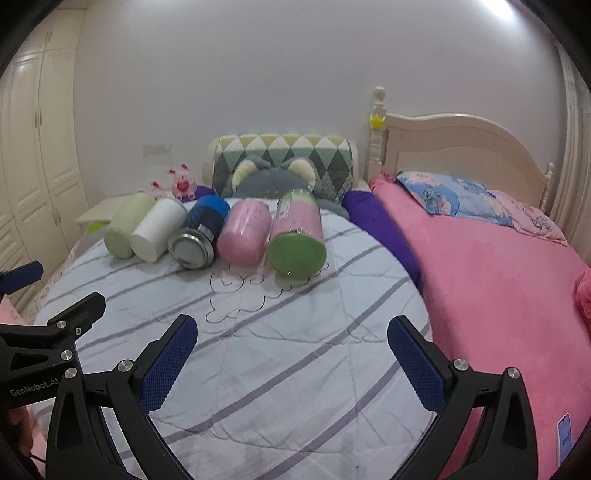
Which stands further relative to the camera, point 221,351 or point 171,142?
point 171,142

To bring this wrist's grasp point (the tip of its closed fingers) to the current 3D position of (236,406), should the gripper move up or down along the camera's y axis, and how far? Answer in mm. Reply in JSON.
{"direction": "down", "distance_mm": 77}

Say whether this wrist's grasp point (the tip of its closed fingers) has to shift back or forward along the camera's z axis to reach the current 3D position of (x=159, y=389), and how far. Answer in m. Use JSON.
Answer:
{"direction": "back", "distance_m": 0.064}

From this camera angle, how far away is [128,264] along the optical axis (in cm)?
27.7

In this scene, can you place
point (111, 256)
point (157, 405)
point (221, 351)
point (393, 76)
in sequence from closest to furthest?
point (157, 405) < point (221, 351) < point (111, 256) < point (393, 76)

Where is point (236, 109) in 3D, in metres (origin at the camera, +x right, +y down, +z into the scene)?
(-0.288, -0.760, 1.008)

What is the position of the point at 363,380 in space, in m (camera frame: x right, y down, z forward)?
(0.057, 0.101, 0.155)

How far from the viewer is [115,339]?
6.78 inches

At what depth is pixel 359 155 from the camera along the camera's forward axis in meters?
1.101

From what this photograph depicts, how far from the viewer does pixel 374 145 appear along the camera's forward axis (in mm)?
1031

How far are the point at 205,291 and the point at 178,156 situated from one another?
1.276 metres

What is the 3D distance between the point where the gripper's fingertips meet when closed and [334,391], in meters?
0.078

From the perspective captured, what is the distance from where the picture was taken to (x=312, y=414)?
133 millimetres

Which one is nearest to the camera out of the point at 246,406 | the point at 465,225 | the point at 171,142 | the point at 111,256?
the point at 246,406

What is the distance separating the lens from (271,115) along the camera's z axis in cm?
102.6

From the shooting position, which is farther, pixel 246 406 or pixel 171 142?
pixel 171 142

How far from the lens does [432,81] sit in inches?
30.59

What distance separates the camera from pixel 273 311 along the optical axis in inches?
8.74

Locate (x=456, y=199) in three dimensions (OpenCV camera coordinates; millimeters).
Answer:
(759, -247, 826)

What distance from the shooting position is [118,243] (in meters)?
0.273

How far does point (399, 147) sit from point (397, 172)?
0.141 meters

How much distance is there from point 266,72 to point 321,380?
4.101ft

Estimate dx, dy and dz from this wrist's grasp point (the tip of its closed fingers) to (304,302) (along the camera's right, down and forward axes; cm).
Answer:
(1.3, 1.4, 10.3)

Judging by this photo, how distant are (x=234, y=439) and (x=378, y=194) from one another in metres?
1.063

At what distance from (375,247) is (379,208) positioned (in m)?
0.545

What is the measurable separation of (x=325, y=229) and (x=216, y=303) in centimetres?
20.9
